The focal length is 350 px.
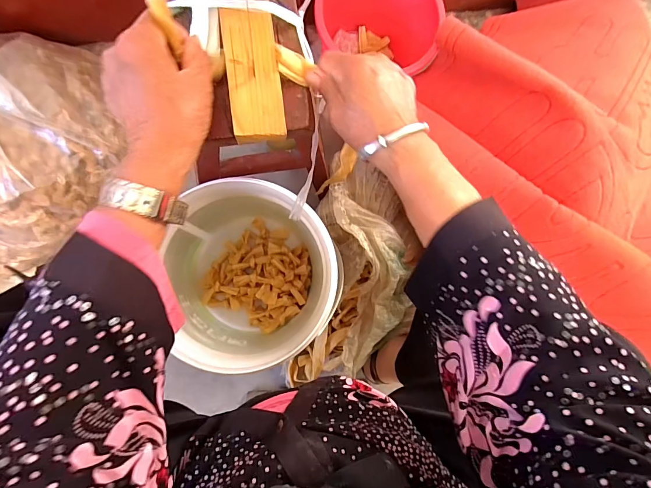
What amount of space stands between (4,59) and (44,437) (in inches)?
25.63

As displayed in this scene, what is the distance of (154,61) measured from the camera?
0.239 metres

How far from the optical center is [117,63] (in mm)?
237

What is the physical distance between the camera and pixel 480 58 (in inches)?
21.01

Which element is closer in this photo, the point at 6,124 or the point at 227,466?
the point at 227,466

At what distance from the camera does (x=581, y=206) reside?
1.590 ft

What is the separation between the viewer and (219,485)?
286mm

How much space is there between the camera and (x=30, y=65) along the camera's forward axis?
564mm

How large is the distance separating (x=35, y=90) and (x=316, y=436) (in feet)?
2.159

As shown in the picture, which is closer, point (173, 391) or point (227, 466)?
point (227, 466)

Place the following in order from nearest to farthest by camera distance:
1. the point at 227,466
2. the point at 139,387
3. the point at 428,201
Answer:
the point at 139,387, the point at 428,201, the point at 227,466

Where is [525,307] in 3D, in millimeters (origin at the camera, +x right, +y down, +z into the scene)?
(135, 43, 235)

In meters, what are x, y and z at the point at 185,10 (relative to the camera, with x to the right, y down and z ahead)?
(-0.125, -0.210, 0.314)

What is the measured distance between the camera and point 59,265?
0.687ft

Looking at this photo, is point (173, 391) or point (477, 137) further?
point (173, 391)

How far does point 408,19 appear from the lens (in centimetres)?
73.7

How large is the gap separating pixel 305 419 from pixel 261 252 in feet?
1.377

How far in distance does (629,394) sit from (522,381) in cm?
5.5

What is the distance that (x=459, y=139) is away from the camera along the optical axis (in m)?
0.511

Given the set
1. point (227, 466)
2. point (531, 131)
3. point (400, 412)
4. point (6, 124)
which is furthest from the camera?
point (6, 124)

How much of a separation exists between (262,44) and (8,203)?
0.515 m

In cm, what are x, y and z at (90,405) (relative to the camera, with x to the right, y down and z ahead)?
(-13.6, 9.4, 20.2)

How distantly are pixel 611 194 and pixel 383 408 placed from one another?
429 millimetres
